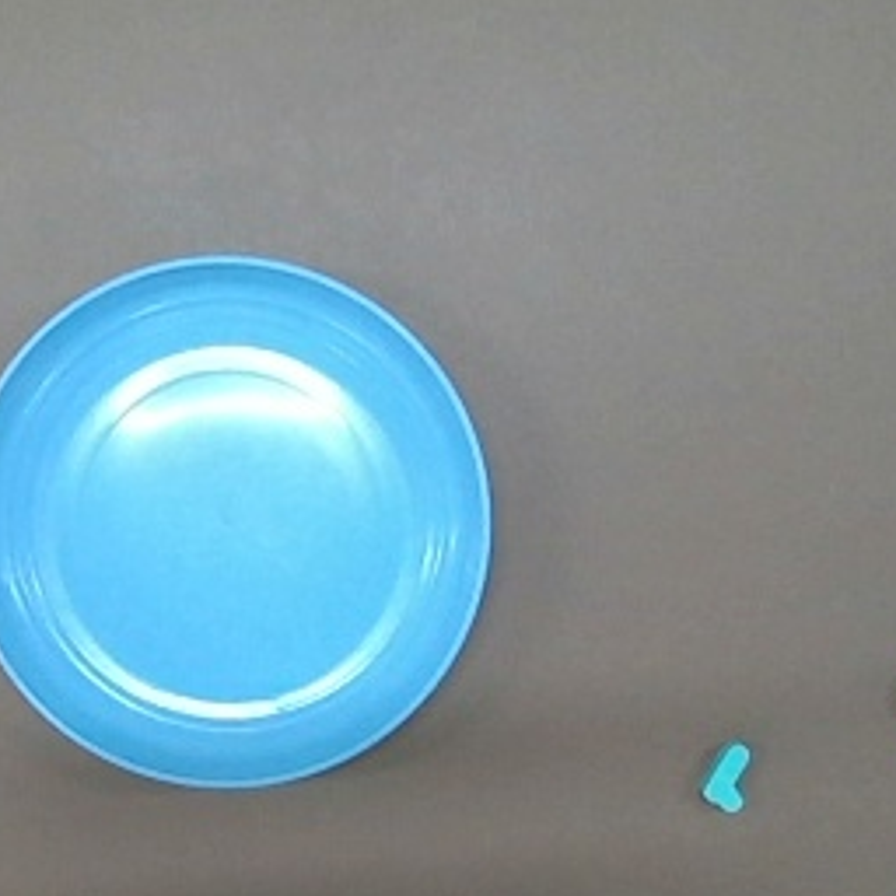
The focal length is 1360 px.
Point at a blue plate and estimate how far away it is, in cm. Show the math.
Position in the image: (225, 470)
Edge pixels: (225, 257), (225, 785)
Apparent size = 785 − 257 = 528 px
True size ≈ 19.8 cm
Depth = focal length × true size / apparent size = 1360 × 19.8 / 528 = 51.0 cm
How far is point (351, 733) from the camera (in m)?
0.52
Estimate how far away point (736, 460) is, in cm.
52.1
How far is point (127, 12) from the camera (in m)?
0.51
